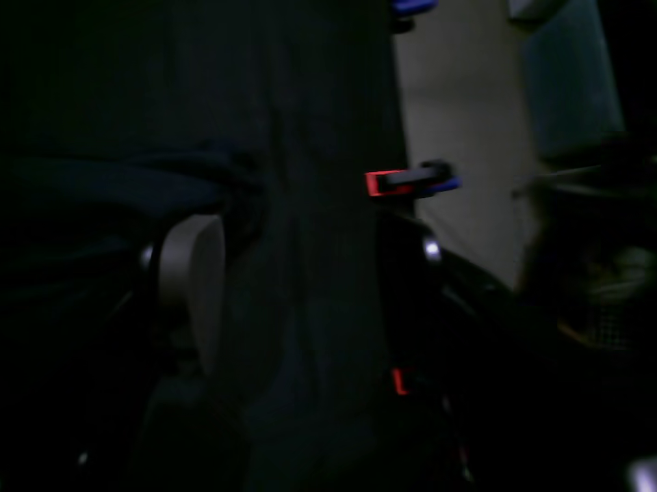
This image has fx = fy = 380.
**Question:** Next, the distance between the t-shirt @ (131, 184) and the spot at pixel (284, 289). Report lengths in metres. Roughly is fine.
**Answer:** ~0.19 metres

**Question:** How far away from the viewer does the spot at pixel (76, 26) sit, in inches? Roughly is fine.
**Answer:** ~13 inches

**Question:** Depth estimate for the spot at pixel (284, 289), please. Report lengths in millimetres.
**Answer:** ~402 millimetres

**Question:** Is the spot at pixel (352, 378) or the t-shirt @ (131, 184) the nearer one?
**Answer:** the t-shirt @ (131, 184)

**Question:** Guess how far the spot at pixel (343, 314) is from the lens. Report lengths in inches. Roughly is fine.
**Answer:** ~17 inches

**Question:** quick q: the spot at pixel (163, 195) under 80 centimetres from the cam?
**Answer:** yep

